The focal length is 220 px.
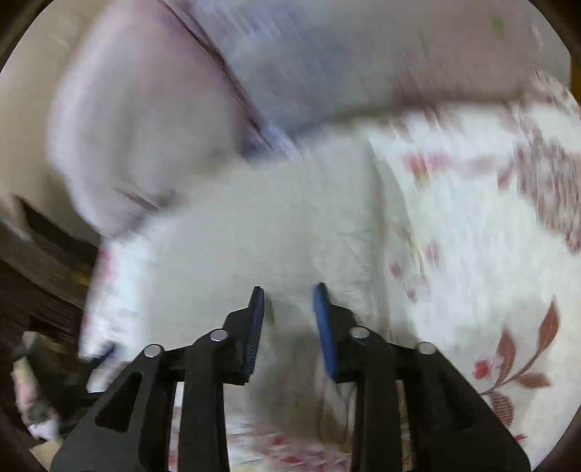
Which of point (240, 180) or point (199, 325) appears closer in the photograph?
point (199, 325)

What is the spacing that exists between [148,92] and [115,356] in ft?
1.423

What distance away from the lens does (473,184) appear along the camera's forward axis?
0.138 meters

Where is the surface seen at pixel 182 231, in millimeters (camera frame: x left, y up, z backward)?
(152, 8, -293)

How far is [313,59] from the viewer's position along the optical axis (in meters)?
0.164

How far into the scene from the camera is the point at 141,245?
0.376m

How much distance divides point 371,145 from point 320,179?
6.5 centimetres

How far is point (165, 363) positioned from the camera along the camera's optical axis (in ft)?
0.216

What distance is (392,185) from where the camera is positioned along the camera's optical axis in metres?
0.177

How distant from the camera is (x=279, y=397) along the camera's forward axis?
5.06 inches

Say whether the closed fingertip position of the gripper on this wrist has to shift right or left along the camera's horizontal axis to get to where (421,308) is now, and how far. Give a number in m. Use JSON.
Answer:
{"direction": "right", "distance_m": 0.086}

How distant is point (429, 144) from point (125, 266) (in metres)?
0.573

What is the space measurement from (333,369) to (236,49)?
0.282m

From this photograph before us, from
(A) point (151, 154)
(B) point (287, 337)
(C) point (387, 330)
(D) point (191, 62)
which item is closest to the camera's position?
(C) point (387, 330)

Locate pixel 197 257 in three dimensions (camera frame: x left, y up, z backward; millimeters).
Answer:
(110, -24, -250)

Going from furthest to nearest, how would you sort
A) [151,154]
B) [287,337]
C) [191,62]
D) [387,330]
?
1. [151,154]
2. [191,62]
3. [287,337]
4. [387,330]

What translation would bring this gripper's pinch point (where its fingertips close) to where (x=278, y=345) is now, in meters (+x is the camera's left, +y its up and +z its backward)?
(0.009, -0.042, -0.021)

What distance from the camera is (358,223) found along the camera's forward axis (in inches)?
6.50

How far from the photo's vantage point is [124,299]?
0.340 meters

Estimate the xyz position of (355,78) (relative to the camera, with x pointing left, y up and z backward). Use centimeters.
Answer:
(-6.6, 15.8, -17.7)

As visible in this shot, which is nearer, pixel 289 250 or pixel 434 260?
pixel 434 260

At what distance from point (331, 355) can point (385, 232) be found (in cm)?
11.1

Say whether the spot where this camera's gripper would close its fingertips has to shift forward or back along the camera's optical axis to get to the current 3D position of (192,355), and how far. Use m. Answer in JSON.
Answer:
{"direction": "back", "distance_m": 0.063}

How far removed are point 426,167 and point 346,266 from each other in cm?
11.9

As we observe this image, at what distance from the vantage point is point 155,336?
235 millimetres

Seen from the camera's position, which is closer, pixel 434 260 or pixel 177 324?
pixel 434 260

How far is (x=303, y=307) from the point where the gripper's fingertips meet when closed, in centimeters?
3.2
